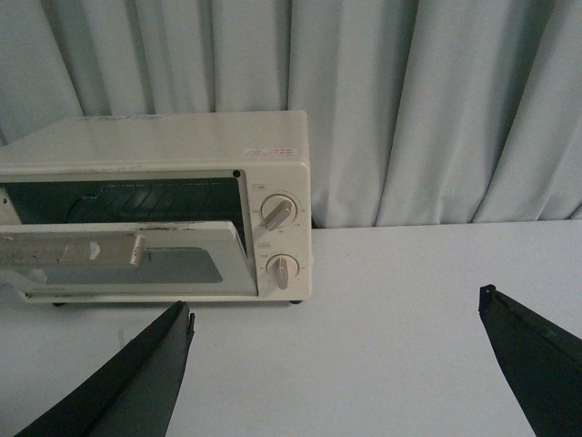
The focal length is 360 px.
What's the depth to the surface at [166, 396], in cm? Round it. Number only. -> 9
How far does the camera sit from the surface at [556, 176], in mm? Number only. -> 541
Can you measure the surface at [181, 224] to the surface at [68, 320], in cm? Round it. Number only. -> 24
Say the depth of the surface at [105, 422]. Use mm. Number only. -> 63
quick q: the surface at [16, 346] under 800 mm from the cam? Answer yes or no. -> Yes.
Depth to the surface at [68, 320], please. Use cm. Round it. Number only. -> 43
